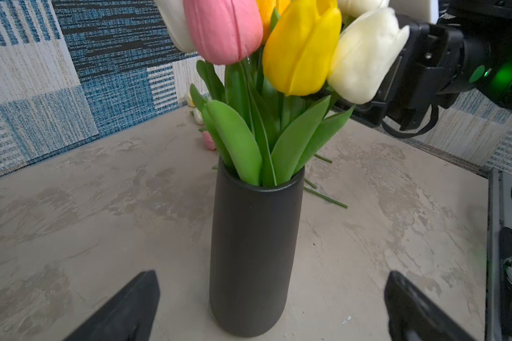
Operator: Which lies at a smaller distance from the gripper's fingertips, the black vase or the pink tulip at [221, 9]?
Robot: The black vase
Operator: So in this shot, is the pink tulip at [221, 9] right or left of the cream tulip at [373, 41]?
Robot: Left
Operator: Gripper should approach the cream tulip at [373, 41]. Up or down in the image?
Robot: Up
